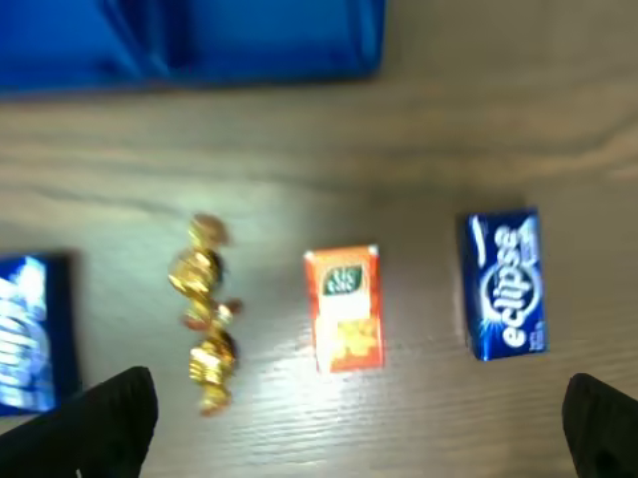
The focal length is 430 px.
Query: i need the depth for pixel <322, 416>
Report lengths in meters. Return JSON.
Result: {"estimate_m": 0.233}
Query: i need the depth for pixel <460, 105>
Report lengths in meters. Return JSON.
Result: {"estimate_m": 0.224}
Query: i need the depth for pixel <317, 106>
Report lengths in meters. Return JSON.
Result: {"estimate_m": 0.222}
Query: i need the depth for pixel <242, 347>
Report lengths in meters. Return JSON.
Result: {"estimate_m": 0.229}
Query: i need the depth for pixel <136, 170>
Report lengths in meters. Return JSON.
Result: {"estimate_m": 0.223}
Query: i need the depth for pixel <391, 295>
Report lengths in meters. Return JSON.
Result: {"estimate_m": 0.229}
